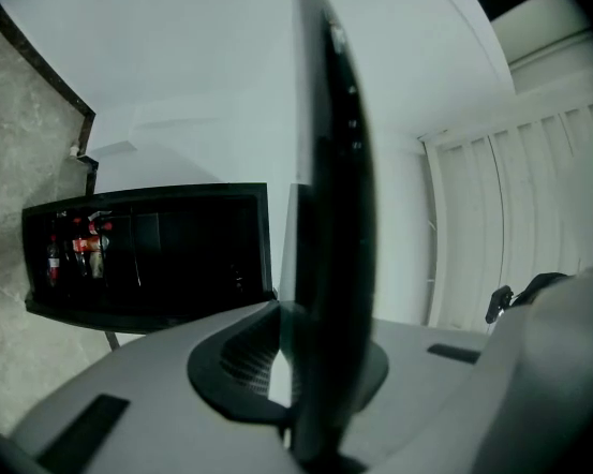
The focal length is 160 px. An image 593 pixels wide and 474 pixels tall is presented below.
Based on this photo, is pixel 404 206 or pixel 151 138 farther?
pixel 404 206

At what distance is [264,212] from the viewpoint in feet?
1.466

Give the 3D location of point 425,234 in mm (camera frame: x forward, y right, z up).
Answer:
(1325, 1210, 9)

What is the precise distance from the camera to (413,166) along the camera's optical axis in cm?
122.8

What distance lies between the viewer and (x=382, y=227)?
1.186m

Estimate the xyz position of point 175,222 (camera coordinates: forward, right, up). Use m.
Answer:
(0.590, -0.523, 0.057)

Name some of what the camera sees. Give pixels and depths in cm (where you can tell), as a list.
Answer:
- thin dark shelf (331, 222)
- black fridge (154, 253): 56.4 cm

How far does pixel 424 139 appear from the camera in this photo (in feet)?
3.898

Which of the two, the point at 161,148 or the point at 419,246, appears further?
the point at 419,246

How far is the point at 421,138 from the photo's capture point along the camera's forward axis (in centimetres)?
118.1

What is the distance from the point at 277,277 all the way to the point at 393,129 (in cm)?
144.5

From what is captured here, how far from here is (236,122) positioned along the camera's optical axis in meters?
0.694

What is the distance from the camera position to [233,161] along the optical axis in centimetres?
73.1

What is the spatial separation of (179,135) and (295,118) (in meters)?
0.638

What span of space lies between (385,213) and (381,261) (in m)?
0.369

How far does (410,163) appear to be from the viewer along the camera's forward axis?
121.0 cm

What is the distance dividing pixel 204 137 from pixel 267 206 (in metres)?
0.601
